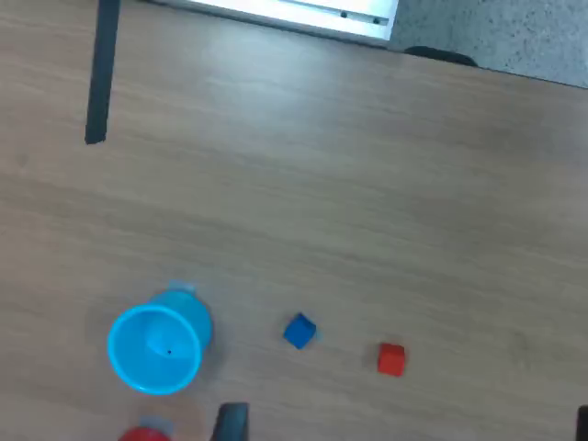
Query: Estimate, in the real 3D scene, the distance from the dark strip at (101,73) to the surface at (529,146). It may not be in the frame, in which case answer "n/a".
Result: Around 45.0 cm
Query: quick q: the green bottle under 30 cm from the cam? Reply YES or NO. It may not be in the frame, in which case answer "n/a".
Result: n/a
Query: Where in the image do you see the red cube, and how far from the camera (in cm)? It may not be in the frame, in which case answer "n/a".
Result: (392,359), 60.2 cm
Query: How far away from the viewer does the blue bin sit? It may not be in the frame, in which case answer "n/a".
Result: Around 65.3 cm
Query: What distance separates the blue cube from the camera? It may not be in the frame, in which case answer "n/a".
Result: Around 61.0 cm
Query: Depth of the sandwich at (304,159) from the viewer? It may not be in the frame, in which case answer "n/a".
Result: n/a
